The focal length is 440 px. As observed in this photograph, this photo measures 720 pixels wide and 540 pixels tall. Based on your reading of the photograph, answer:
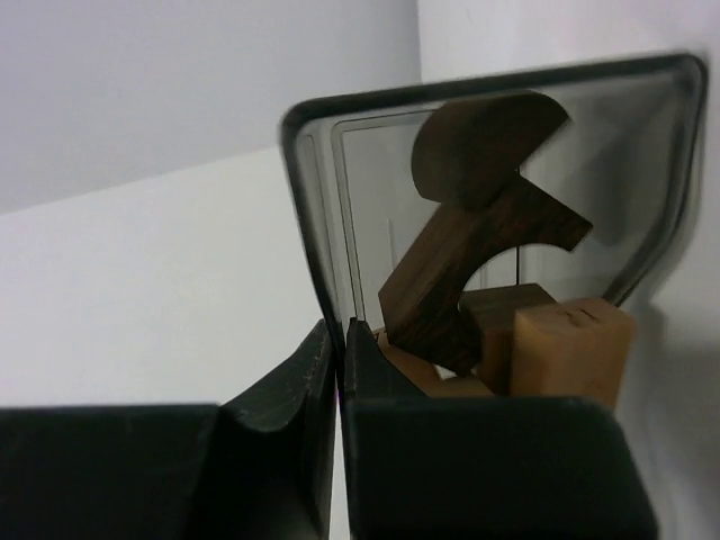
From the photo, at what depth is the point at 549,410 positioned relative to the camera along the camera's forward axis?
3.3 centimetres

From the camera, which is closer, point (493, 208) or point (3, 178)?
point (493, 208)

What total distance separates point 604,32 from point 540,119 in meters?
0.026

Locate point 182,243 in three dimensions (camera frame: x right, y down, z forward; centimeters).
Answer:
(-30.6, -4.6, 74.2)

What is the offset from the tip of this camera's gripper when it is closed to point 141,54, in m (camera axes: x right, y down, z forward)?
(-0.270, -0.287, 0.393)

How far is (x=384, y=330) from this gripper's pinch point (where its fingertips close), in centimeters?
1.4

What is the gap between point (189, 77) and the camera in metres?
0.589

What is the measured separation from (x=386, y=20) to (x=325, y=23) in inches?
2.98

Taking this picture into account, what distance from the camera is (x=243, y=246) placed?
28.47 inches

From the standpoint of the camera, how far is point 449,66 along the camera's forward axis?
0.350m

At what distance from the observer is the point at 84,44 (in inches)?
20.29

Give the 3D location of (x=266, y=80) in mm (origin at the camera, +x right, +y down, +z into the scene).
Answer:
(-138, -267, 615)

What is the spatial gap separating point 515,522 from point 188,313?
747mm

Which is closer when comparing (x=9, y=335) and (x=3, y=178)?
(x=3, y=178)

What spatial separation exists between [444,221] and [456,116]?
0.032 metres

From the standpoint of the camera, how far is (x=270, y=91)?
0.637 metres

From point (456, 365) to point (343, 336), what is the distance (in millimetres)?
37

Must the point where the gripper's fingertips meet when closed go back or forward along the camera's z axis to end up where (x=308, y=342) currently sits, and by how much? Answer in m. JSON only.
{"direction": "back", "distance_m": 0.034}

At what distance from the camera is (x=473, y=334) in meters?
0.135

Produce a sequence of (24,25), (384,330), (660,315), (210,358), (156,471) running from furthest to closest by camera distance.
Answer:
(210,358), (24,25), (384,330), (660,315), (156,471)

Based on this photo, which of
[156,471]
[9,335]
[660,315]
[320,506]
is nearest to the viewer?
[156,471]

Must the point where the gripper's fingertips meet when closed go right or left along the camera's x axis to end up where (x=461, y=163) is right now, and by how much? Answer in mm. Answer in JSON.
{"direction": "right", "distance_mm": 34}

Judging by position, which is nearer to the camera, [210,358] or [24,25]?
[24,25]

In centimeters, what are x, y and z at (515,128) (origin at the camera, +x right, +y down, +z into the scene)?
(4.0, -3.8, 11.6)

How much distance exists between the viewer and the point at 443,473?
0.100 ft

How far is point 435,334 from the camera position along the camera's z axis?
0.449ft

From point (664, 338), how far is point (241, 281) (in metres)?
0.659
